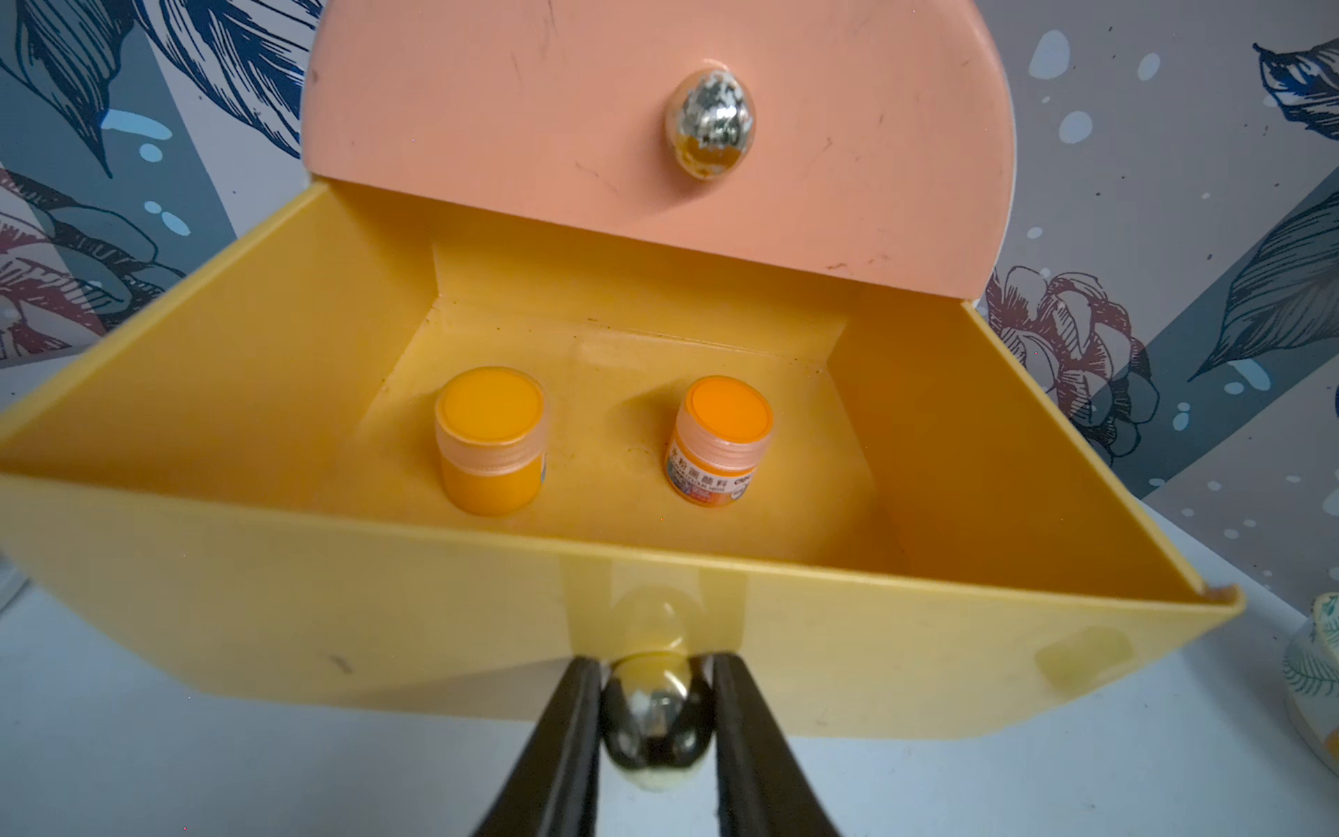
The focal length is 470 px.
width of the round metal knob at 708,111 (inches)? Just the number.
0.8

